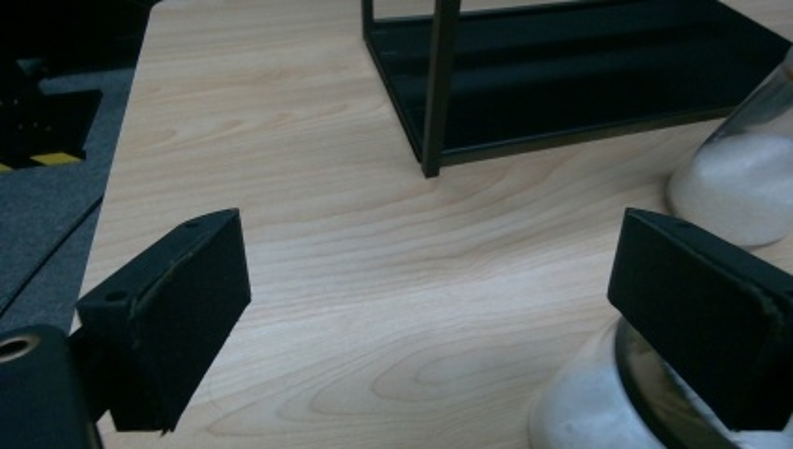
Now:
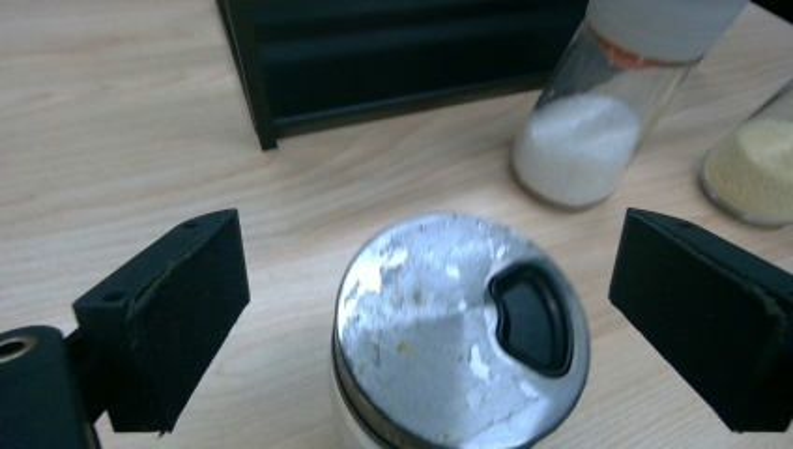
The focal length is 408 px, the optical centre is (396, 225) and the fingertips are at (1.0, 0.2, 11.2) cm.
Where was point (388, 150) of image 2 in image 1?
[540, 181]
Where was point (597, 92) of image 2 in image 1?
[770, 133]
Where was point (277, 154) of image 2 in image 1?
[439, 181]
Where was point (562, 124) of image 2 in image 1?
[734, 164]
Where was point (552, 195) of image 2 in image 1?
[719, 235]
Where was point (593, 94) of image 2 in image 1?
[766, 134]
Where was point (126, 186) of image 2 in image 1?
[312, 205]
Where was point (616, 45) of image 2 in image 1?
out of view
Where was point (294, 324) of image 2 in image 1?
[477, 342]
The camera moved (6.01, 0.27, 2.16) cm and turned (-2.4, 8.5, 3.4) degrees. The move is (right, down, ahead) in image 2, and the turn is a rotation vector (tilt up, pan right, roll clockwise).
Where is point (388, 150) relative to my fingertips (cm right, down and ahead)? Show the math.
Match in image 1: (540, 181)
Lens distortion: small
Without the rotation = (540, 181) rotated by (2.4, -8.5, -3.4) degrees = (472, 159)
Disparity in x = 472 − 388 = 84 px
Pixels from centre = 472 − 396 = 76 px
Depth = (focal length × move right − pixels from centre × move ahead) ÷ disparity = (408 × 6.01 − 76 × 2.16) ÷ 84 = (2452.08 − 164.16) ÷ 84 = 2287.92 ÷ 84 = 27.2 cm
Right of the camera = (x − centre x) × depth ÷ focal length = (388 − 396) × 27.2 ÷ 408 = -0.5 cm
Down from the camera = (y − centre y) × depth ÷ focal length = (150 − 225) × 27.2 ÷ 408 = -5.0 cm
From the fingertips = (right, down, depth) − fingertips = (-0.5, -5.0, 27.2) − (1.0, 0.2, 11.2) = (-1.5, -5.2, 16.0) cm
Between the fingers? no
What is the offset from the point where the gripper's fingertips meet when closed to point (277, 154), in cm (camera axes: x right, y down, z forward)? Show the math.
Match in image 1: (439, 181)
Lens distortion: small
Without the rotation = (439, 181) rotated by (2.4, -8.5, -3.4) degrees = (375, 163)
Disparity in x = 375 − 277 = 98 px
Pixels from centre = 375 − 396 = -21 px
Depth = (focal length × move right − pixels from centre × move ahead) ÷ disparity = (408 × 6.01 − (-21) × 2.16) ÷ 98 = (2452.08 − (-45.36)) ÷ 98 = 2497.44 ÷ 98 = 25.5 cm
Right of the camera = (x − centre x) × depth ÷ focal length = (277 − 396) × 25.5 ÷ 408 = -7.4 cm
Down from the camera = (y − centre y) × depth ÷ focal length = (154 − 225) × 25.5 ÷ 408 = -4.4 cm
From the fingertips = (right, down, depth) − fingertips = (-7.4, -4.4, 25.5) − (1.0, 0.2, 11.2) = (-8.4, -4.6, 14.3) cm
Between the fingers? no
